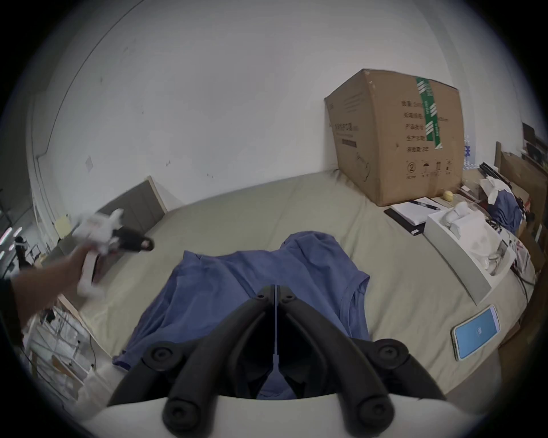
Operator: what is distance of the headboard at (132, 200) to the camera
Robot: 94.2cm
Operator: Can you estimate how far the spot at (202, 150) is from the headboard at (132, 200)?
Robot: 68.3cm
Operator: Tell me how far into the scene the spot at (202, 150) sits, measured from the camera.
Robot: 105.3cm
